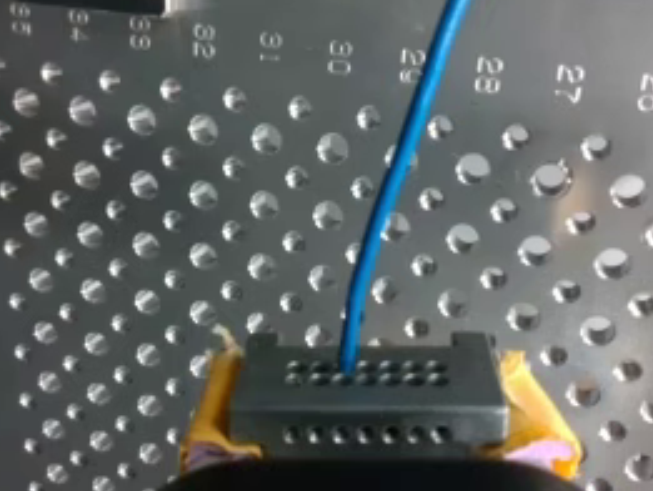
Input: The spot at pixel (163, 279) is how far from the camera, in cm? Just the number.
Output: 24.6
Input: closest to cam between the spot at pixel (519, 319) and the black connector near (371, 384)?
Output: black connector near (371, 384)
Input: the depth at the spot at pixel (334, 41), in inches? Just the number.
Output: 8.0
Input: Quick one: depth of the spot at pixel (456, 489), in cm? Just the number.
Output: 7.7
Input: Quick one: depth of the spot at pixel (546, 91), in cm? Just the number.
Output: 19.1
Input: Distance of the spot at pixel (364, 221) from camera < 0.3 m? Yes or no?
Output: yes
